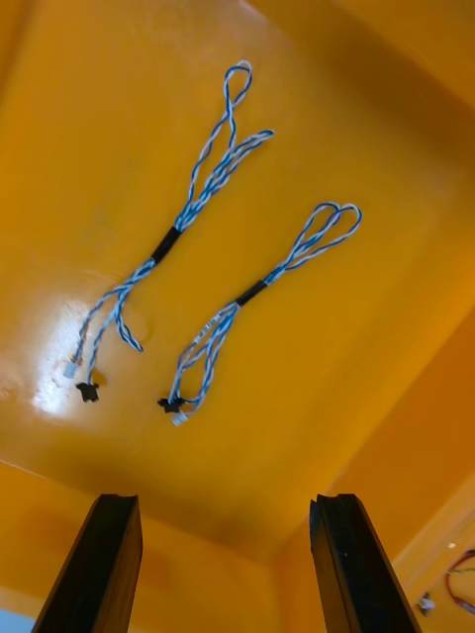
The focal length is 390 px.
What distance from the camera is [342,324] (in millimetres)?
222

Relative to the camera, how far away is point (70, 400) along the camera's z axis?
228mm

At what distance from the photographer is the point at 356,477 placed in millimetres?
247

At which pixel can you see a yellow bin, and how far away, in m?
(346, 100), 0.186 m

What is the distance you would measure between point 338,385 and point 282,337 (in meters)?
0.048

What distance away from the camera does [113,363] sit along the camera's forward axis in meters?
0.221

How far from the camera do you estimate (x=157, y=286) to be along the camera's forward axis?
0.683 feet

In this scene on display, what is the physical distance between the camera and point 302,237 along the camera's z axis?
20.2 centimetres

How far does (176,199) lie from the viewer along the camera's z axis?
19.5 cm

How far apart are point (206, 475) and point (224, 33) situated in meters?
0.243

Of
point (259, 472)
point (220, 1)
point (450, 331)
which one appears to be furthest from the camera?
point (259, 472)

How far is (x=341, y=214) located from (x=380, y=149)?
1.41 inches

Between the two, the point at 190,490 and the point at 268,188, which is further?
the point at 190,490

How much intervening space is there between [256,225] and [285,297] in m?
0.042

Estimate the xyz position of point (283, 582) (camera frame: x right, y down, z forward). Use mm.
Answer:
(37, 179, 260)

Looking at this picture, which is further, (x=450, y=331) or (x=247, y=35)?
(x=450, y=331)

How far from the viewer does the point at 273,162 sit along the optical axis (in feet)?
0.631

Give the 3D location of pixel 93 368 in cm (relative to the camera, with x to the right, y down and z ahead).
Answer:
(-7.7, 3.0, 22.2)
